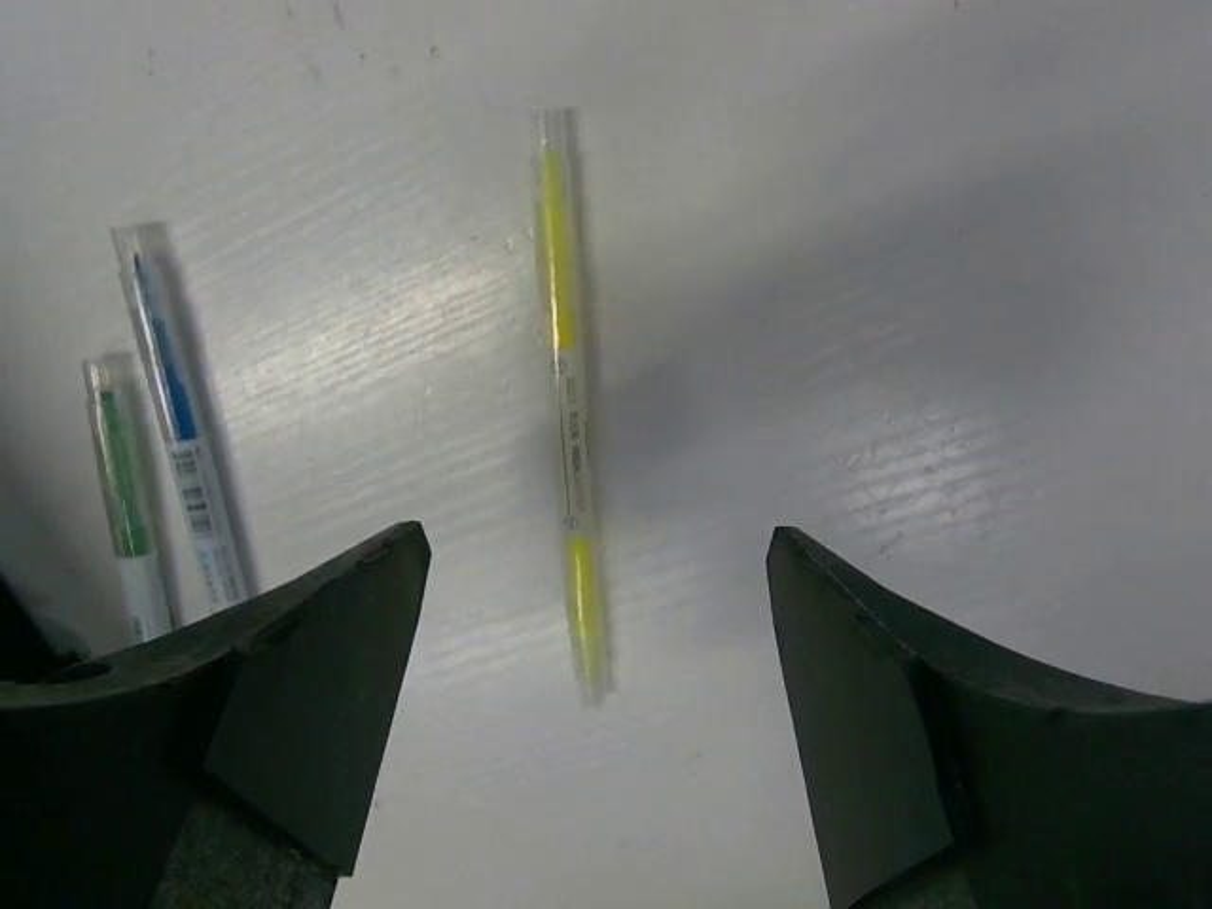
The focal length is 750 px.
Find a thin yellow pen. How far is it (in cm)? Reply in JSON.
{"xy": [561, 285], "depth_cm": 17.9}
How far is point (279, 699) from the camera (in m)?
0.089
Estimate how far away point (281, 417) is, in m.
0.193
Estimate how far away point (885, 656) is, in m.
0.084
